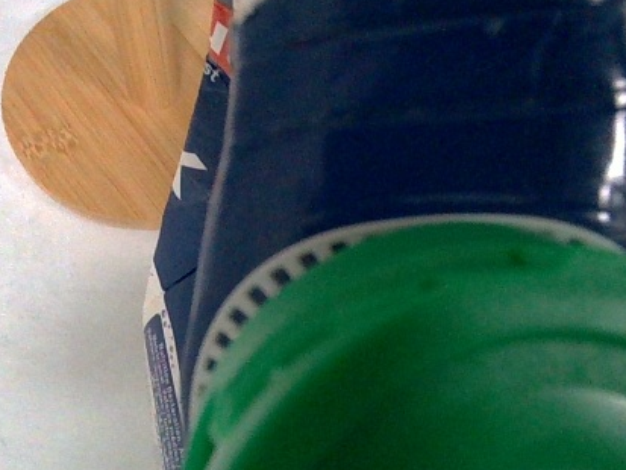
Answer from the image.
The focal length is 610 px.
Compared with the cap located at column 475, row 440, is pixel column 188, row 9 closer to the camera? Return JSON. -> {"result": false}
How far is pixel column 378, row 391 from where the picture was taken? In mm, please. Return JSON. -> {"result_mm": 57}
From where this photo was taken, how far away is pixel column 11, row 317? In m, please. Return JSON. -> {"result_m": 0.225}
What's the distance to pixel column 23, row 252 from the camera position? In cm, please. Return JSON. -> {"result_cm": 23.6}
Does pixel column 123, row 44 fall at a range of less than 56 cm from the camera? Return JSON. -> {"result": true}
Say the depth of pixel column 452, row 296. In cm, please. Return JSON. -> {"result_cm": 5.8}
